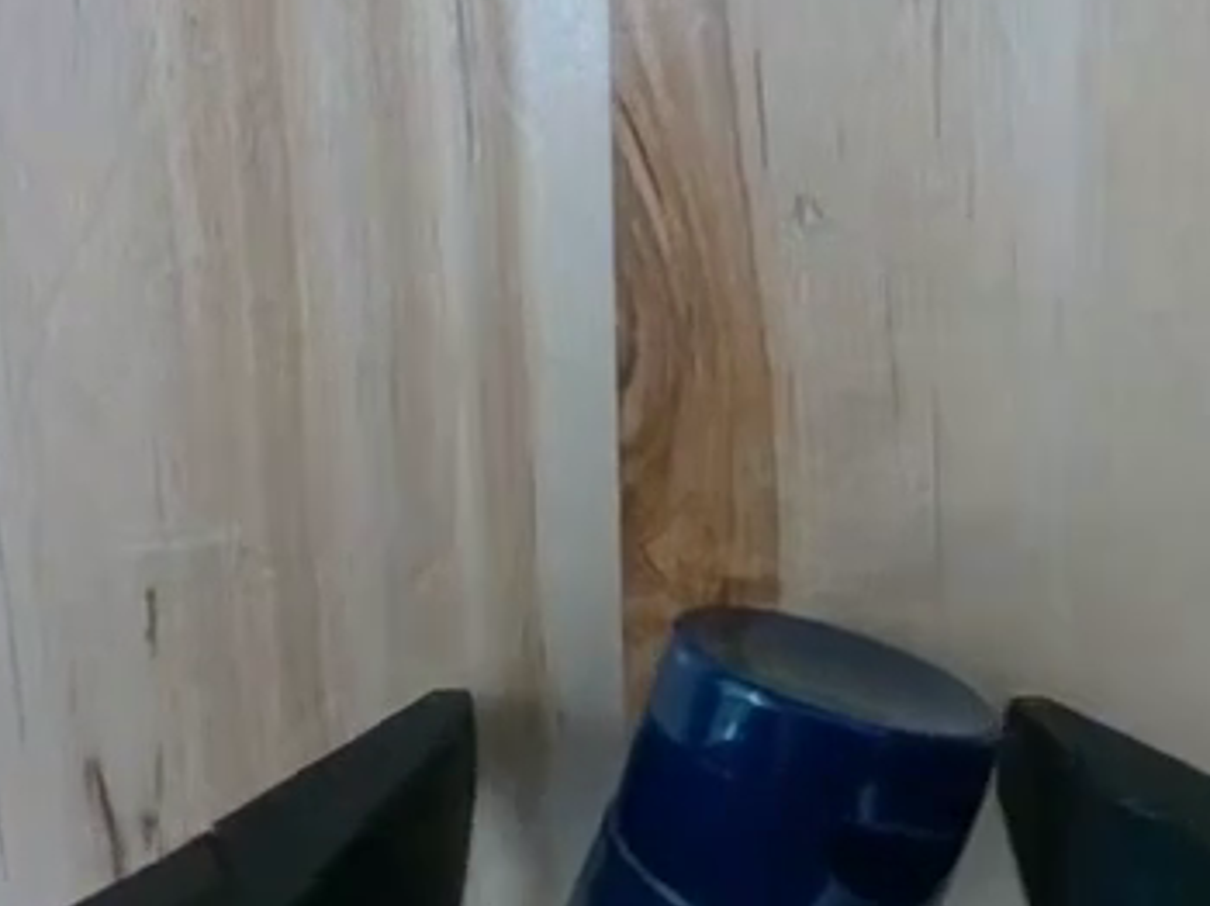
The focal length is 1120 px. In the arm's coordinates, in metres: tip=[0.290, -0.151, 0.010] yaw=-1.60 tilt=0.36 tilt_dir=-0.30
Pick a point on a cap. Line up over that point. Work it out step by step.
Cap: pixel (817, 745)
Spot straight below the gripper: (740, 766)
Error right in the picture ≈ 0.002 m
Error up in the picture ≈ 0.006 m
Picture right, in the arm's axes = (cos(yaw), sin(yaw)) = (cos(-1.60), sin(-1.60)) = (-0.029, -1.000)
Picture up, in the arm's axes = (-sin(yaw), cos(yaw)) = (1.000, -0.029)
Move = error right × picture right + error up × picture up = 0.002 × (-0.029, -1.000) + 0.006 × (1.000, -0.029) = (0.006, -0.002) m
Target = tip + move = (0.290, -0.151) + (0.006, -0.002) = (0.296, -0.153) m
Length of the move = √(0.006² + (-0.002)²) = 0.006 m
Lined up already (within 0.02 m)? 0.006 < 0.02, so yes
